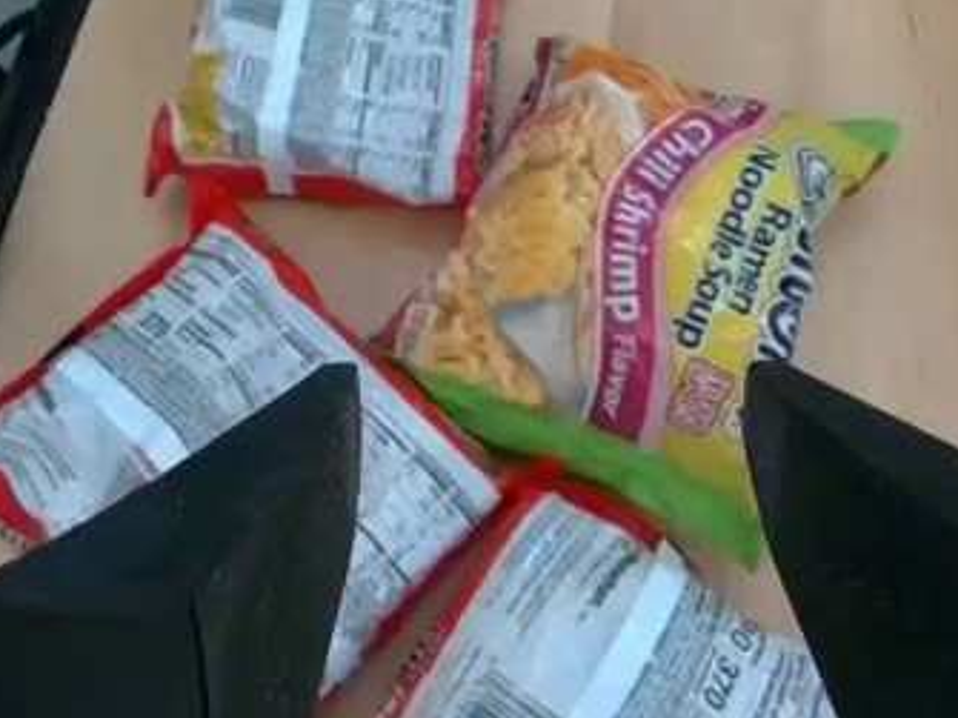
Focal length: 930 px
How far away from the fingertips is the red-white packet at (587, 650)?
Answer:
5.3 inches
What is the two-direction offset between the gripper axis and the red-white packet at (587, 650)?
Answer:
right: 0.6 inches and down: 4.4 inches
